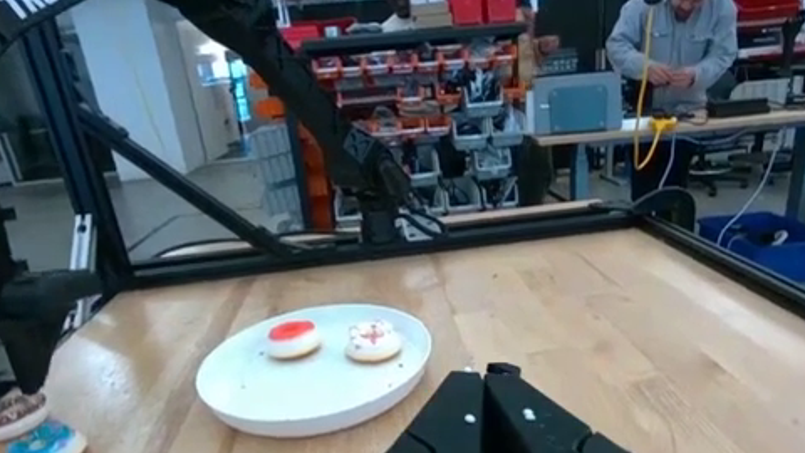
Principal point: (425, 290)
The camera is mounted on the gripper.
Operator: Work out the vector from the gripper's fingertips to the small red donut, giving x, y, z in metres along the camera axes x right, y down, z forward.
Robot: [-0.138, 0.019, 0.387]
